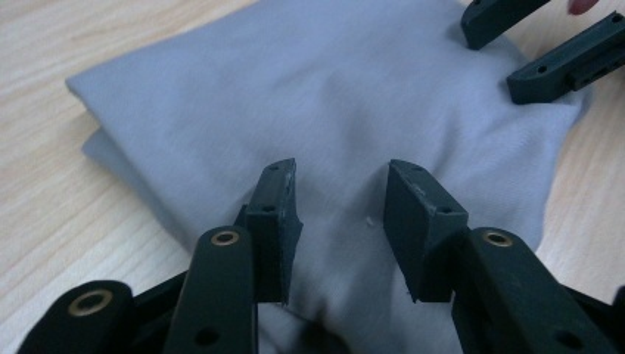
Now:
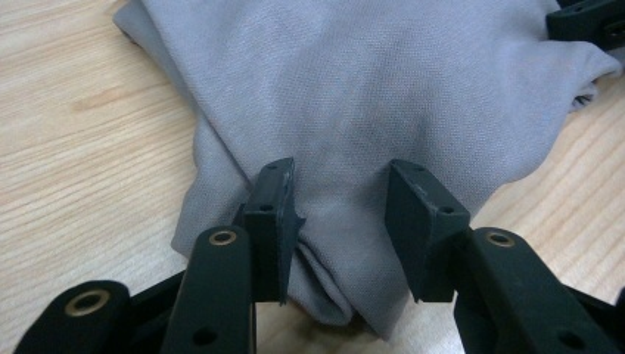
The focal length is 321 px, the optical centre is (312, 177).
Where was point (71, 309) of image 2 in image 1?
on the gripper
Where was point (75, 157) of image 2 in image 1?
out of view
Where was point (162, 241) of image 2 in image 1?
out of view
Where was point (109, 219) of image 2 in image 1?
out of view
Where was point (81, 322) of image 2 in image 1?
on the gripper
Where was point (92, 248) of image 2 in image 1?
out of view
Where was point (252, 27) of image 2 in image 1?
out of view
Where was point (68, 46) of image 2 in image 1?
out of view
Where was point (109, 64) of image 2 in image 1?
out of view
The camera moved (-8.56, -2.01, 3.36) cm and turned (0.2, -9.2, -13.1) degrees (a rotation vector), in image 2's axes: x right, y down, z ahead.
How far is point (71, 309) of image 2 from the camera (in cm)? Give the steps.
Match in image 1: it moves with the camera, so can't triangulate
Depth by eye: about 5.3 cm
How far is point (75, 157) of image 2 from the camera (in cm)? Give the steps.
Match in image 1: out of view, so can't triangulate
Depth by eye: about 12.1 cm
